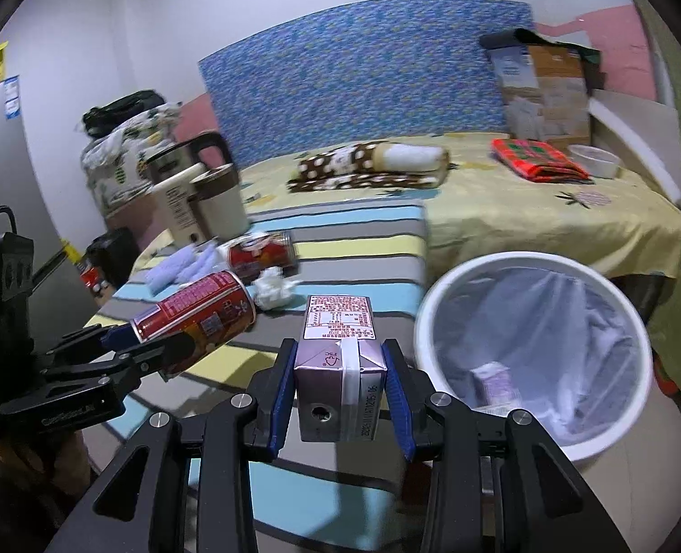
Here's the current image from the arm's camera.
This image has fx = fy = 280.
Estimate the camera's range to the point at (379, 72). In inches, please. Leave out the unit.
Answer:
45.3
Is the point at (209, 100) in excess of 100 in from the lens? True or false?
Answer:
false
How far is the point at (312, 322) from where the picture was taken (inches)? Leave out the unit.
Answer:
5.2
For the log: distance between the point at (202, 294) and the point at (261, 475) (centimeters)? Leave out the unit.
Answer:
13.6
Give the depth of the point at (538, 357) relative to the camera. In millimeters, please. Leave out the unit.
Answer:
287
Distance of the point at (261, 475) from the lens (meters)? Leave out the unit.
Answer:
0.154
